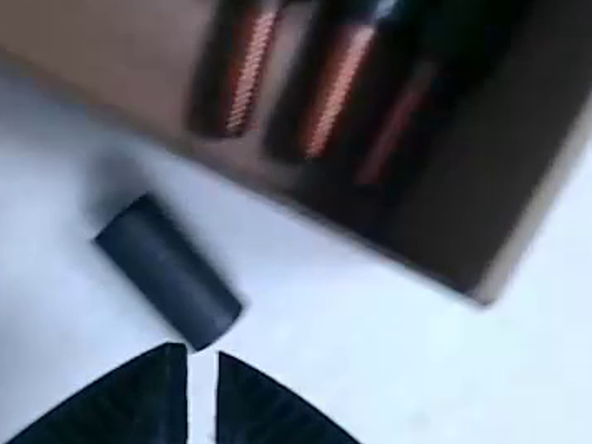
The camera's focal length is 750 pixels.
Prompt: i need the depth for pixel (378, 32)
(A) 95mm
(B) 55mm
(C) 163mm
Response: C

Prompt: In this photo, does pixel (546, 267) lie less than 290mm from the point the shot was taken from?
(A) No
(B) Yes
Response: B

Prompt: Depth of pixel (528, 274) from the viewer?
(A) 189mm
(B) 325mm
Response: A

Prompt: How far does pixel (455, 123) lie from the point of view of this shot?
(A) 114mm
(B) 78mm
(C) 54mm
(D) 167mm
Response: D

